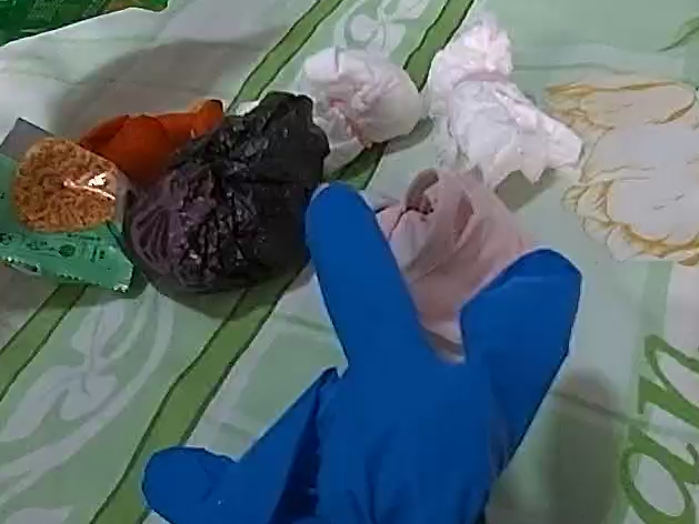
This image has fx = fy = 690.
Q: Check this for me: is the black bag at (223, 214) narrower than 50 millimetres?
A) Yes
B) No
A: B)
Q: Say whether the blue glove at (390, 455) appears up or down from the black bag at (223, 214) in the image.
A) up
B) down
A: B)
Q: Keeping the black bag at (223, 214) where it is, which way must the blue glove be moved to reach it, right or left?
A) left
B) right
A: A)
